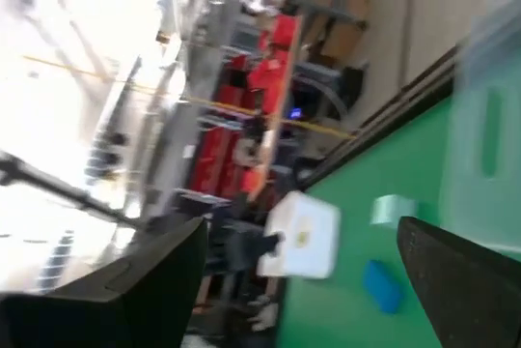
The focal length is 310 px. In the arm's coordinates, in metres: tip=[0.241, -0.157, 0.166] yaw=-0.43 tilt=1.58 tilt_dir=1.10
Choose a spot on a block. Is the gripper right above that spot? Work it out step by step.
Block: at (382, 286)
Spot straight below the gripper: right of the image
Offset right in the image ≈ -0.125 m
Offset up in the image ≈ 0.175 m
Image right, in the arm's axes = (cos(yaw), sin(yaw)) = (cos(-0.43), sin(-0.43)) = (0.909, -0.417)
Image up, in the arm's axes = (-sin(yaw), cos(yaw)) = (0.417, 0.909)
Move = offset right × image right + offset up × image up = -0.125 × (0.909, -0.417) + 0.175 × (0.417, 0.909) = (-0.041, 0.211) m
Target = tip + move = (0.241, -0.157) + (-0.041, 0.211) = (0.200, 0.054) m
Distance to move = √((-0.041)² + 0.211²) = 0.215 m
Lined up (within 0.02 m)? 0.215 ≥ 0.02, so no
